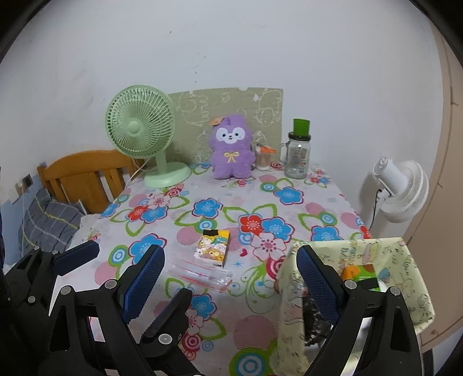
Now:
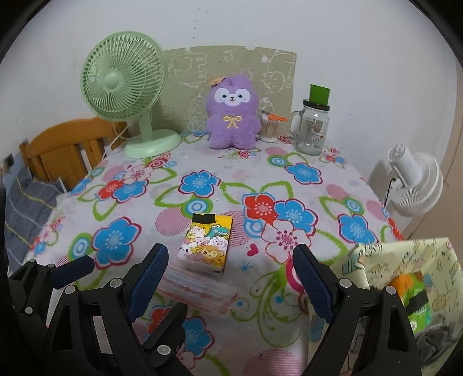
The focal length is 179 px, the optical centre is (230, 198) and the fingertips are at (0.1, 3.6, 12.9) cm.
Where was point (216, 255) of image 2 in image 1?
[218, 254]
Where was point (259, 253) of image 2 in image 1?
[248, 254]
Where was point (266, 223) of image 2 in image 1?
[254, 235]
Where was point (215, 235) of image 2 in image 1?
[217, 243]
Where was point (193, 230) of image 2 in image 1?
[204, 240]
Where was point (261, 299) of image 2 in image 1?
[248, 283]
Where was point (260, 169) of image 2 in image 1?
[253, 195]
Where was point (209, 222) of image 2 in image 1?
[214, 234]
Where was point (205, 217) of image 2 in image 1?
[211, 231]
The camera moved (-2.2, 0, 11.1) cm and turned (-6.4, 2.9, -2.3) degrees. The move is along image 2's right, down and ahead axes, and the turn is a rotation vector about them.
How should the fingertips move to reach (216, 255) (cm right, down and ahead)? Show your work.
Same point in image 1: (218, 254)
Lens distortion: too large to triangulate
Depth: about 17.9 cm
Right of the camera: about -1.4 cm
Down from the camera: about 6.0 cm
Offset = (right, down, depth) - fingertips = (-1.4, 6.0, 17.9) - (0.1, 3.6, 12.9) = (-1.5, 2.4, 5.0) cm
Would the fingertips close on that exact spot? no
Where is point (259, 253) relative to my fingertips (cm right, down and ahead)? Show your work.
Same point in image 1: (248, 254)
Lens distortion: small
Without the rotation = (248, 254) rotated by (6.4, -2.9, 2.3) degrees = (237, 233)
Parallax in x = 237 - 259 = -22 px
Pixels from centre = 237 - 230 = 7 px
Depth = (focal length * move right - pixels from centre * move ahead) / parallax = (179 * (-2.2) - 7 * 11.1) / (-22) = (-393.8 - 77.7) / (-22) = -471.5 / (-22) = 21.4 cm
Right of the camera: about 3.7 cm
Down from the camera: about 6.9 cm
Offset = (right, down, depth) - fingertips = (3.7, 6.9, 21.4) - (0.1, 3.6, 12.9) = (3.6, 3.3, 8.5) cm
Would the fingertips close on that exact spot? no
